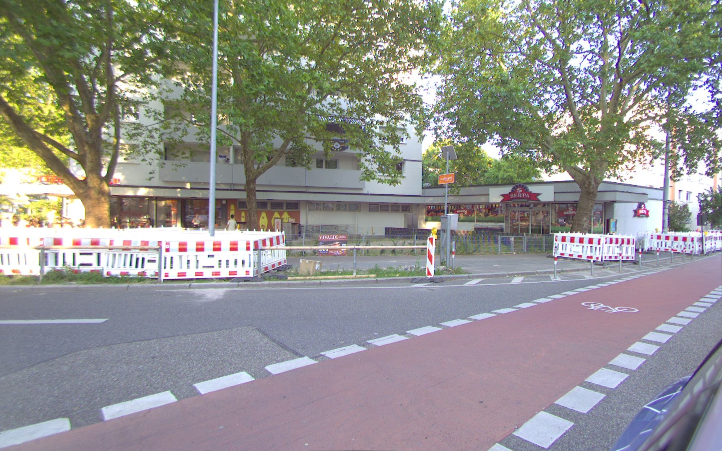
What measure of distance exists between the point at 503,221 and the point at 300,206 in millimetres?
15764

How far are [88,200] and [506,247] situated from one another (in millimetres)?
19601

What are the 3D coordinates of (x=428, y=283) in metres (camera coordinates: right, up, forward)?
(1.81, -1.50, 9.37)

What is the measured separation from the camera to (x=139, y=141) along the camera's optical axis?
26079 mm

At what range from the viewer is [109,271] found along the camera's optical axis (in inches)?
353

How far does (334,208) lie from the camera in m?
30.5

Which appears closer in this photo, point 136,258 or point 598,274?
point 598,274

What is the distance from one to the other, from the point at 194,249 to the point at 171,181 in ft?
66.1

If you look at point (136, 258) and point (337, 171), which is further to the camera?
point (337, 171)

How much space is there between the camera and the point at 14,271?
29.4 ft

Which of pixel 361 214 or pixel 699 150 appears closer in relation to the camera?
pixel 699 150

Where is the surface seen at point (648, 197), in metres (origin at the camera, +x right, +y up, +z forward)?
(19.20, 1.53, 24.49)

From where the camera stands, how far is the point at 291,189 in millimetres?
29190

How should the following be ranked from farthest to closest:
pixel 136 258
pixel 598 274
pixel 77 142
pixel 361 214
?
pixel 361 214, pixel 77 142, pixel 136 258, pixel 598 274

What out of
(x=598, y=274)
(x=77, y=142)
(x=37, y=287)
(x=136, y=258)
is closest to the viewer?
(x=37, y=287)

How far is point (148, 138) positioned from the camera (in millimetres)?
26200

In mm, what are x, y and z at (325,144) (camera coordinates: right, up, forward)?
(-2050, 5034, 25281)

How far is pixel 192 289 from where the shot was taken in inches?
325

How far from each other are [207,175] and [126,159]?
217 inches

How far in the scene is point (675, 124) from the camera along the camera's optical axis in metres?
23.4

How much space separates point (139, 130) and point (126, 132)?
0.83 meters

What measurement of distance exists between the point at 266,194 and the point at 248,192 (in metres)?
3.98

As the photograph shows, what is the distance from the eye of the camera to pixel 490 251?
17570mm
